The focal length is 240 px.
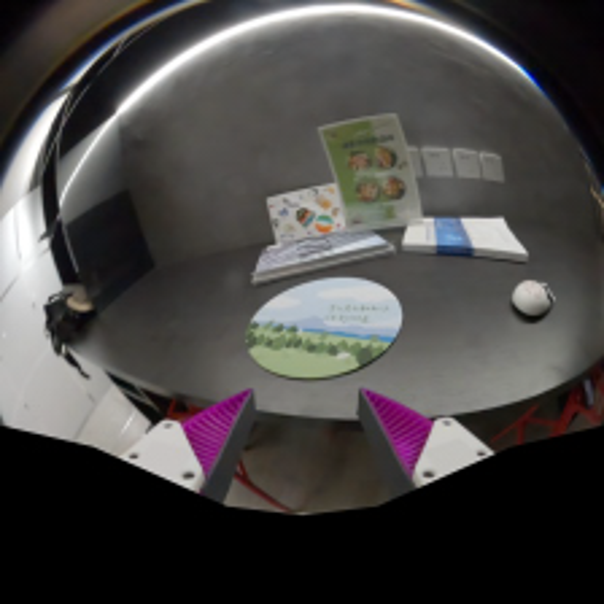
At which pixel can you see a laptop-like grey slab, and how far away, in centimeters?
(322,260), 47.0 centimeters

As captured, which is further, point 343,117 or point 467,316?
point 343,117

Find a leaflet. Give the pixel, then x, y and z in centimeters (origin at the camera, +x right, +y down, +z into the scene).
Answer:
(306, 214), at (1.0, -25.4, 66.0)

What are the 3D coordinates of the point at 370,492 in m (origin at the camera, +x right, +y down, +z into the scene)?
(0.329, 0.919, 0.808)

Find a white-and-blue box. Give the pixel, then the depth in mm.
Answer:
(470, 235), 413 mm

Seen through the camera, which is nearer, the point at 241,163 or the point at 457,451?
the point at 457,451

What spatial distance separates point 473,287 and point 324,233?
0.45 meters

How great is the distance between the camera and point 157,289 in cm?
67.8

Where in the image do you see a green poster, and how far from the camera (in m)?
(368, 165), 0.515 m

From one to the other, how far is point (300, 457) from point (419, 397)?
119.4 centimetres

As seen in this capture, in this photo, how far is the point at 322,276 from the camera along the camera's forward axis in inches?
17.75

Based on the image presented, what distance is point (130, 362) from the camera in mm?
339

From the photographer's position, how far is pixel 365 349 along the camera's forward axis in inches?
9.93

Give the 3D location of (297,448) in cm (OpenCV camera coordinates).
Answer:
(-2.5, 83.0, 113.9)

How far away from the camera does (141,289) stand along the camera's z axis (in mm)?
750

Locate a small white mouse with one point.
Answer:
(532, 297)

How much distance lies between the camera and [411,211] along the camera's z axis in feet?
1.79

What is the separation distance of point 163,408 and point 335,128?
126.5 cm

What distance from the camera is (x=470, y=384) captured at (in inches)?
6.73

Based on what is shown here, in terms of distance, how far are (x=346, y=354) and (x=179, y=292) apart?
51.6cm

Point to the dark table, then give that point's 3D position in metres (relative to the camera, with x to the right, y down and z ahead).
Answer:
[190,311], at (-0.239, 0.021, 0.462)

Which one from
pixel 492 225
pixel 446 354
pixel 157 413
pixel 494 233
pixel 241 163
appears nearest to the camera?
pixel 446 354

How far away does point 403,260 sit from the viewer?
436mm
